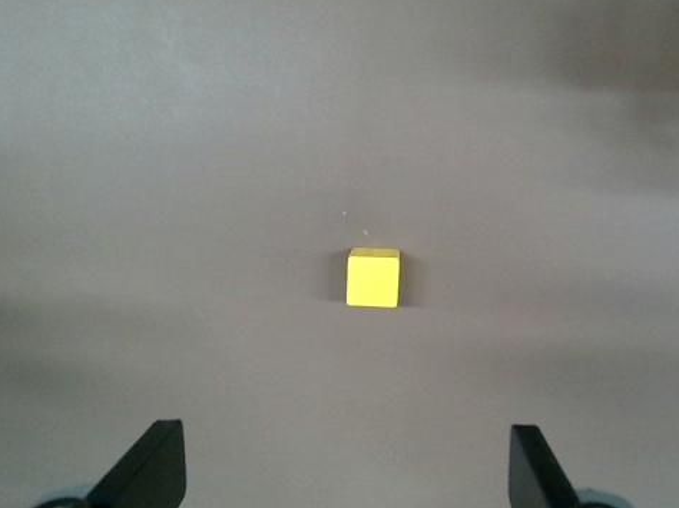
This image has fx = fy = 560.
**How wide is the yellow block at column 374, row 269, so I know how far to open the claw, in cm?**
Something like 4.9 cm.

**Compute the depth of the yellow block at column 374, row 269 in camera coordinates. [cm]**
I'd say 53.0 cm.

